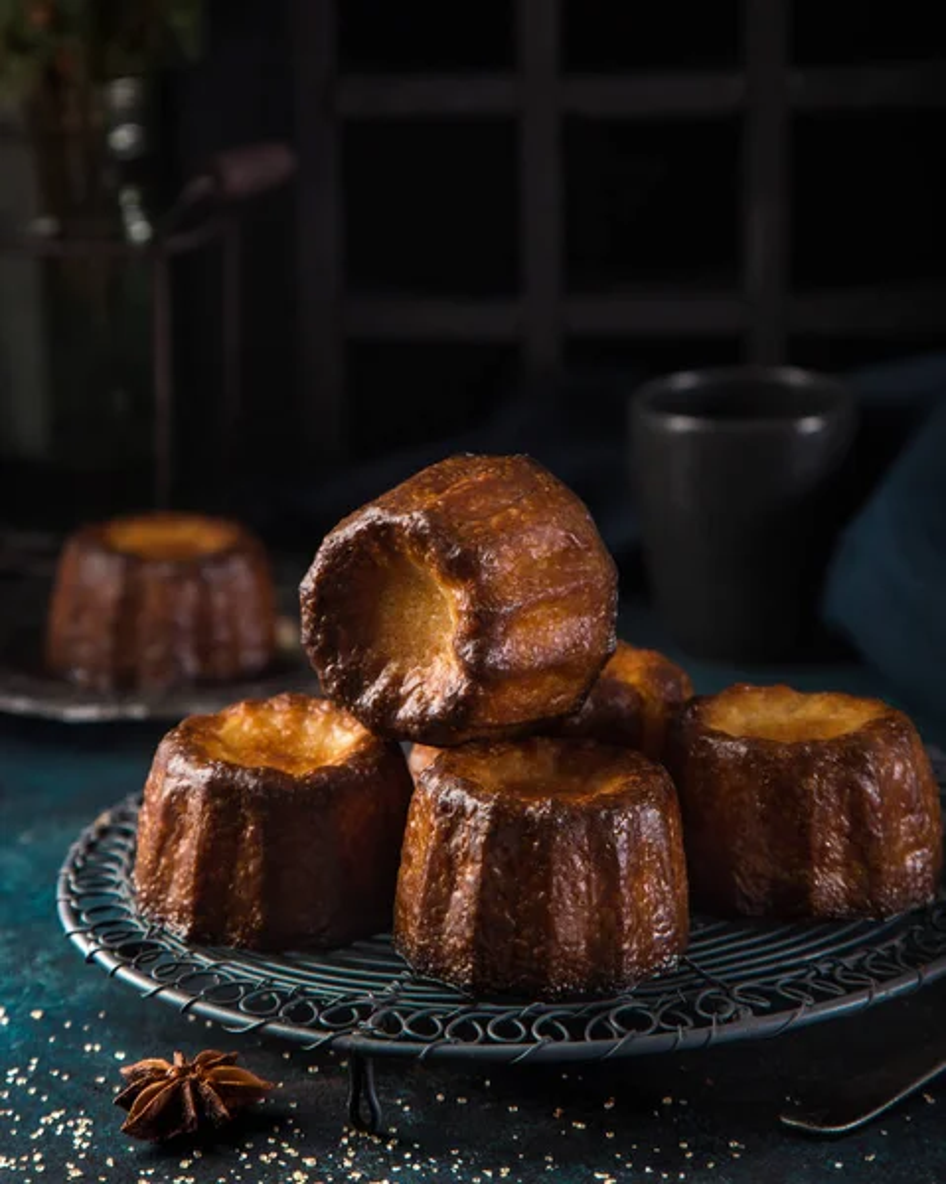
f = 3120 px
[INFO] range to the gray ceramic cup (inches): 31.7
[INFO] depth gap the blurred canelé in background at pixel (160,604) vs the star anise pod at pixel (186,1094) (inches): 7.2
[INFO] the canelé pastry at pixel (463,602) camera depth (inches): 23.0
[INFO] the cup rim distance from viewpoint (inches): 33.0
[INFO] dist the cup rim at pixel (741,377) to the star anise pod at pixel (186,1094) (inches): 13.0
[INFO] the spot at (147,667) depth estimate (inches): 30.0
